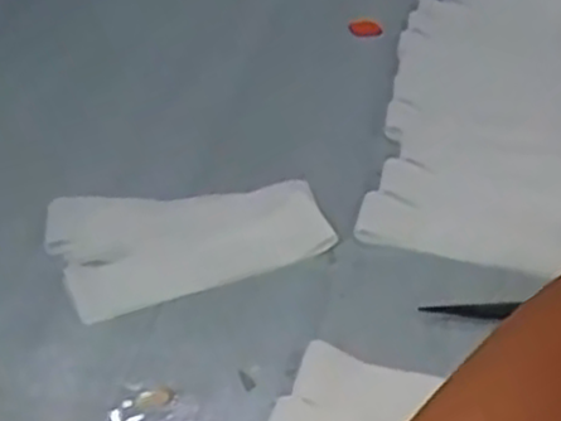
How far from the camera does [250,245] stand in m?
0.864

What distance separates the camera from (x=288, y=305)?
80.7 centimetres

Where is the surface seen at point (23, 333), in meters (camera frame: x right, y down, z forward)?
(-0.211, 0.101, 0.768)

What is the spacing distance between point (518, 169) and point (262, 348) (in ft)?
1.337

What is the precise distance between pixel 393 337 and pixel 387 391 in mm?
75

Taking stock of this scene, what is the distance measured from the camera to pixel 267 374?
75.0cm

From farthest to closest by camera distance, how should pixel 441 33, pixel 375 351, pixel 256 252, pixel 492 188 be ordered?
1. pixel 441 33
2. pixel 492 188
3. pixel 256 252
4. pixel 375 351

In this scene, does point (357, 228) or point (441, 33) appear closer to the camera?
point (357, 228)

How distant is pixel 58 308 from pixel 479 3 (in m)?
0.914

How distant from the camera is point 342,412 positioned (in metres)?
0.691

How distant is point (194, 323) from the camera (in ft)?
2.569

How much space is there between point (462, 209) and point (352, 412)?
312 millimetres

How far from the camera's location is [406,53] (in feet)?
3.952

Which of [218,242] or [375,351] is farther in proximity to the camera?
[218,242]

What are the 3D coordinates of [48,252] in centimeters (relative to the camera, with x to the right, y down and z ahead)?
(-21.5, 3.9, 86.7)

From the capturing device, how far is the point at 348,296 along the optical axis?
0.822m

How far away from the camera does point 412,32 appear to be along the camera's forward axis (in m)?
1.283

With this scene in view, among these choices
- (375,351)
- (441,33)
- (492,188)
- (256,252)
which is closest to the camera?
(375,351)

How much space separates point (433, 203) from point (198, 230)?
243mm

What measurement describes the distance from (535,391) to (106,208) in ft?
1.982

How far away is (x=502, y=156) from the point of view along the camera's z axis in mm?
1026

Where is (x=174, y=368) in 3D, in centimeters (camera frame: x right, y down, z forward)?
(-8.5, 12.8, 74.9)

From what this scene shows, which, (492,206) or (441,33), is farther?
(441,33)
